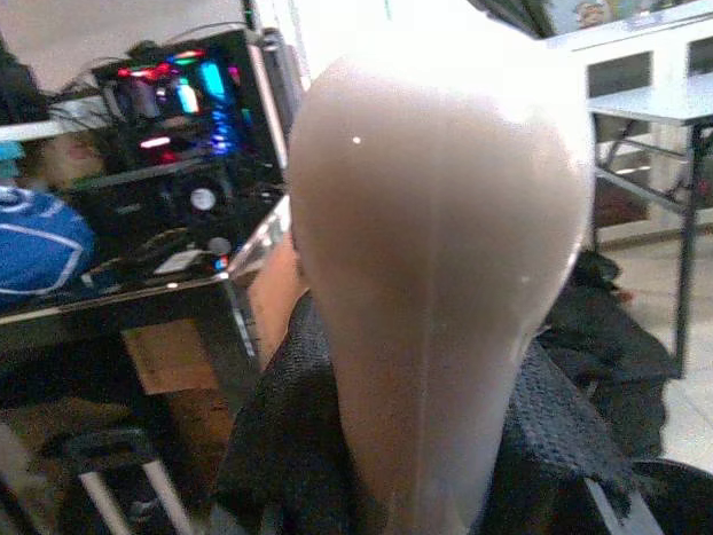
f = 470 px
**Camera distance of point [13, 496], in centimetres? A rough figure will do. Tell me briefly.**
Point [13, 496] appears at a camera distance of 100 cm.

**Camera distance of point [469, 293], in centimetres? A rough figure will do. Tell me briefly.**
Point [469, 293] appears at a camera distance of 6 cm.

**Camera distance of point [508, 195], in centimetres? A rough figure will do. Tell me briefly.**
Point [508, 195] appears at a camera distance of 6 cm.

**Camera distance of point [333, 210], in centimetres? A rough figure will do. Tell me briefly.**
Point [333, 210] appears at a camera distance of 6 cm.

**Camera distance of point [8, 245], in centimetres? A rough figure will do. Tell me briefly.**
Point [8, 245] appears at a camera distance of 84 cm.

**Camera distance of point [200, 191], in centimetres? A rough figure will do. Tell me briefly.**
Point [200, 191] appears at a camera distance of 105 cm.

